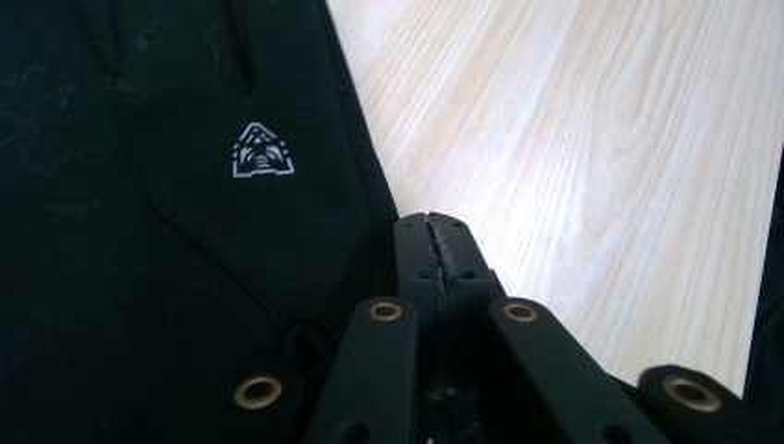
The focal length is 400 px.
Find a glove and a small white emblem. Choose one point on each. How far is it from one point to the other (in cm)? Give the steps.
Glove: pixel (167, 232), depth: about 9.2 cm
Small white emblem: pixel (263, 152), depth: about 10.2 cm
Offset across the image: about 2.8 cm
Depth offset = 10.2 - 9.2 = 1.0 cm
Distance = sqrt(offset across the image^2 + depth offset^2) = sqrt(2.8^2 + 1.0^2) = 3.0 cm
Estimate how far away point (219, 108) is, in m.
0.103
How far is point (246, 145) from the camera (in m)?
0.101
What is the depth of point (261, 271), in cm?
9.3
